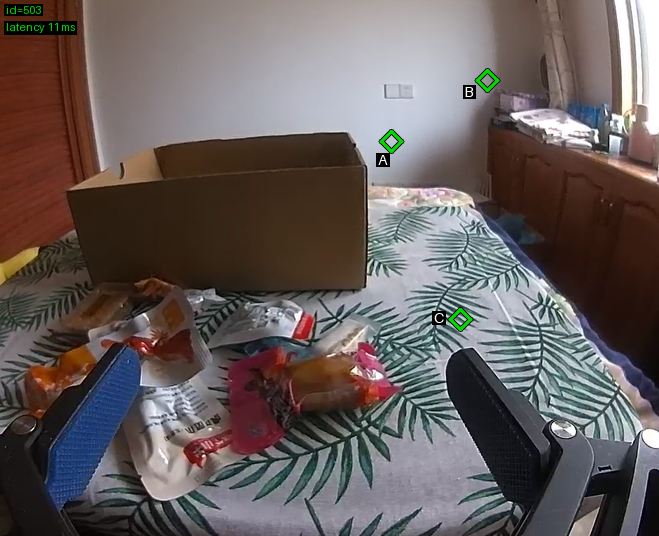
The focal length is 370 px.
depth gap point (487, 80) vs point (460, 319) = 161.1 cm
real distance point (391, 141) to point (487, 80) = 75.3 cm
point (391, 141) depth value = 210.8 cm
